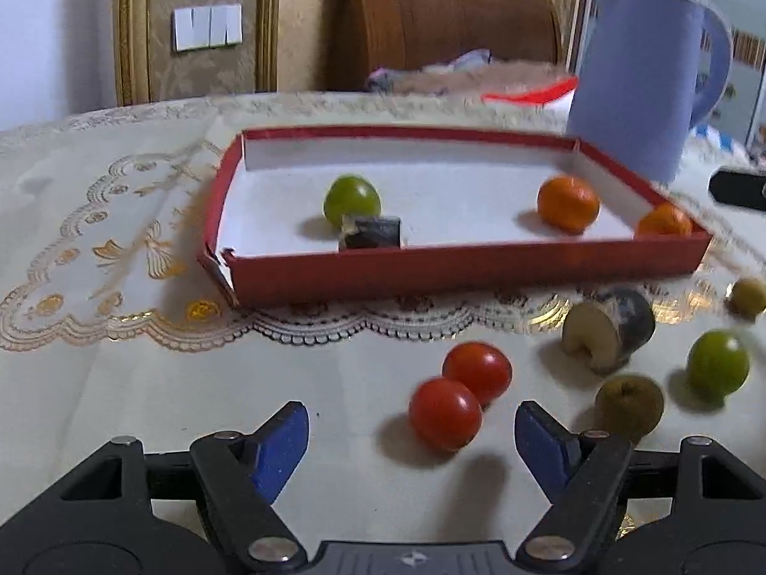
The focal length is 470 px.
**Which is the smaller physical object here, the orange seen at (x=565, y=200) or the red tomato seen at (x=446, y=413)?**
The red tomato.

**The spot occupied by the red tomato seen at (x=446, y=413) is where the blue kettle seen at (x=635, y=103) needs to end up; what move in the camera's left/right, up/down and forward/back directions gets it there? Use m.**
Left by 0.235 meters; down by 0.254 meters; back by 0.287 meters.

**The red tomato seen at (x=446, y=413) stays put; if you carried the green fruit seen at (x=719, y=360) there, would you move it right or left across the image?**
Left.

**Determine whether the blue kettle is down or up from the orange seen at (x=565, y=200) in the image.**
Up.

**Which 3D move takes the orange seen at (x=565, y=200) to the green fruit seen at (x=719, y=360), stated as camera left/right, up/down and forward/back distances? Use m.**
Right by 0.040 meters; down by 0.097 meters; back by 0.123 meters.

